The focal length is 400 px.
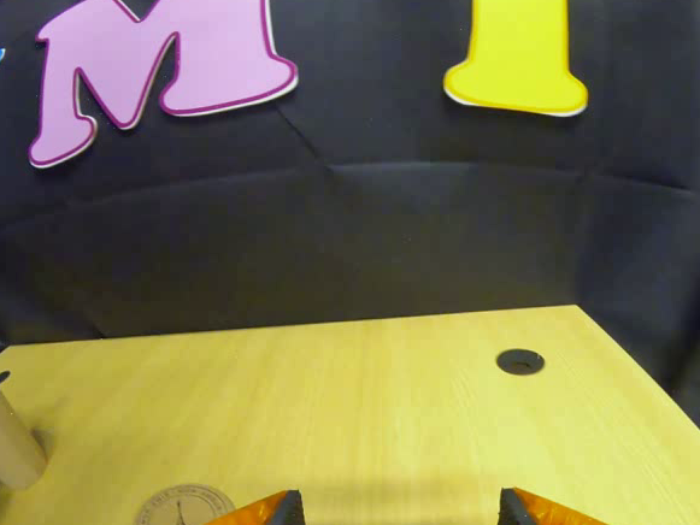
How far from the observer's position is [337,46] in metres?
0.36

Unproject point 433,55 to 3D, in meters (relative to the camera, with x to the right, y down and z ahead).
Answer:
(0.080, -0.259, 0.357)

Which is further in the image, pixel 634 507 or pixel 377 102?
pixel 377 102

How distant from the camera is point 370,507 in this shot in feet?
0.70

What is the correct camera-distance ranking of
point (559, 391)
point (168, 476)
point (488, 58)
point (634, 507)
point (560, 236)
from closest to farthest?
point (634, 507), point (168, 476), point (559, 391), point (488, 58), point (560, 236)

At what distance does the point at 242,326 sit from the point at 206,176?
0.794ft

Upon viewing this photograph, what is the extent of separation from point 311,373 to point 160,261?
265mm

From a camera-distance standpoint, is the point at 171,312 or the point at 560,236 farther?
the point at 171,312

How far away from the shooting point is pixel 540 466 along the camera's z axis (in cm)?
22.3

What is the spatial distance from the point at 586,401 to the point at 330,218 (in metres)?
0.35

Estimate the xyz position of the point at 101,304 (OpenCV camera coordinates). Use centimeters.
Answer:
(-38.7, 5.2, 51.0)

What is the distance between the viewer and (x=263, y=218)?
1.459ft

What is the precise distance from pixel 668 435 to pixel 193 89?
1.984ft

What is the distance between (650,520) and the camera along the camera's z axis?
141mm

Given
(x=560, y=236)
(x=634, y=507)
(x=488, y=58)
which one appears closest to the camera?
(x=634, y=507)

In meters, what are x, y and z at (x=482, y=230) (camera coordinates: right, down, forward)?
(0.155, -0.047, 0.440)

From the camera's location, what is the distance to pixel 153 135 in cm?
39.0

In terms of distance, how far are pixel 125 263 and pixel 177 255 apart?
87 millimetres

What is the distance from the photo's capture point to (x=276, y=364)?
427 millimetres

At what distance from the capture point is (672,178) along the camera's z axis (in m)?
0.37

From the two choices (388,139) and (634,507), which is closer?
(634,507)

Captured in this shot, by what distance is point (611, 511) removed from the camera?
162 millimetres

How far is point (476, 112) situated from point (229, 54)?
27.7 centimetres
